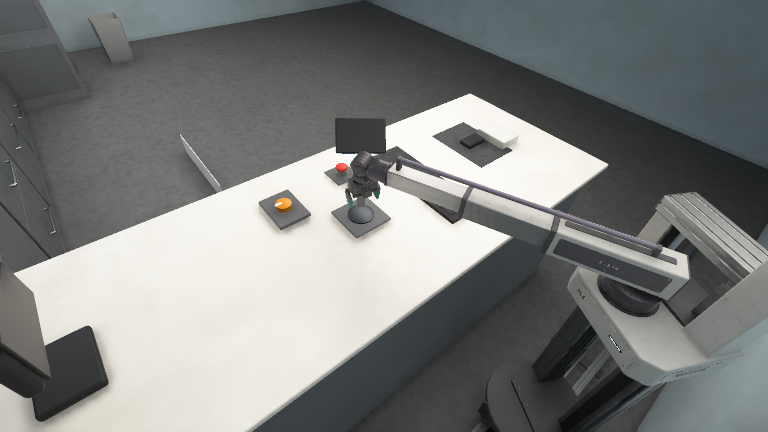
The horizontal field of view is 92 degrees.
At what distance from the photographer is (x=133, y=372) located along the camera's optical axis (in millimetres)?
1058

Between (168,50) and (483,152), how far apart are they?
4.823 meters

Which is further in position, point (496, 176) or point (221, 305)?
point (496, 176)

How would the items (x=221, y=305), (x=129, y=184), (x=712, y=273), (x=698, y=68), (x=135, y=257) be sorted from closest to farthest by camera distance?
(x=221, y=305)
(x=135, y=257)
(x=712, y=273)
(x=129, y=184)
(x=698, y=68)

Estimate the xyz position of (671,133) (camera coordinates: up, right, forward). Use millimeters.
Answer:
(887, 3092, 4000)

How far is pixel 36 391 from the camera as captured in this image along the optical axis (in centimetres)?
81.4

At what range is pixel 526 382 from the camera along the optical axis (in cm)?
175.0

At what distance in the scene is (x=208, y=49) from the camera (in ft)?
16.306

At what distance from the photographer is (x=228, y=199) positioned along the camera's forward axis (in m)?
1.588

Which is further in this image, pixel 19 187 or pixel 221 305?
pixel 19 187

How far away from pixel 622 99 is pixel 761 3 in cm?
131.3

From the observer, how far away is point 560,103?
4.369 meters

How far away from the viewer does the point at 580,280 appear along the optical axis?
1.087 metres

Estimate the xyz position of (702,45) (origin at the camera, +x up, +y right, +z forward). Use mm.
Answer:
(1647, 3076, 3592)

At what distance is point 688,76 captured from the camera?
3.772 m

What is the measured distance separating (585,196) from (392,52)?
11.039 ft

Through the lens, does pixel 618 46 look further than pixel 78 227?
Yes

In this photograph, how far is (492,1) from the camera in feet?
16.562

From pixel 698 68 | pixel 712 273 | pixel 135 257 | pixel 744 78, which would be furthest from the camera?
pixel 698 68

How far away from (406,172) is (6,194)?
2.116 meters

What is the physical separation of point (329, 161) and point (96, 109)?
3.370 metres

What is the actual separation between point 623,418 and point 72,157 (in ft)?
14.357

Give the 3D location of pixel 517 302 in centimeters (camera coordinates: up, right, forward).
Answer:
(-55.1, 85.0, 236.7)
